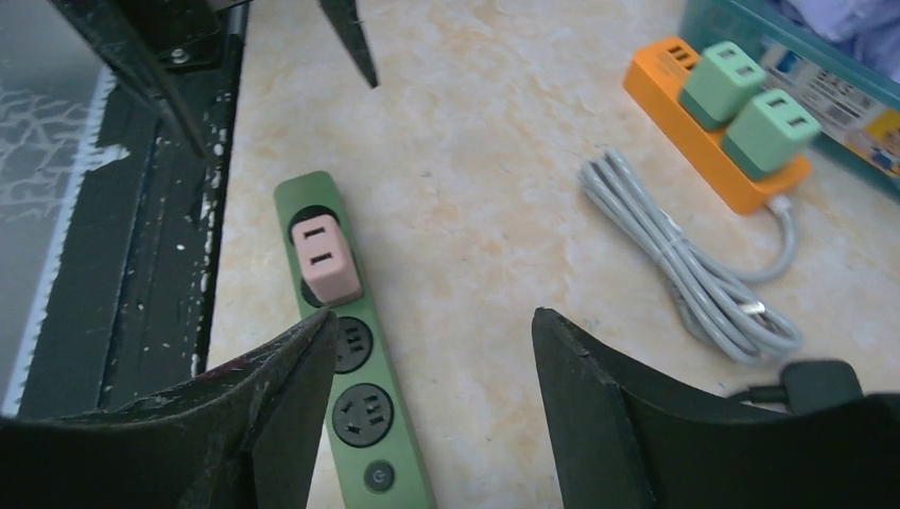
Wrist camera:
Suppose the image is mirrored top-to-bottom; is the socket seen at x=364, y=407 then positioned lower in it than the plug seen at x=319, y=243? Answer: no
If a horizontal line sweeps up the photo from its bottom edge, which would it touch first, the plug or the green power strip? Answer: the green power strip
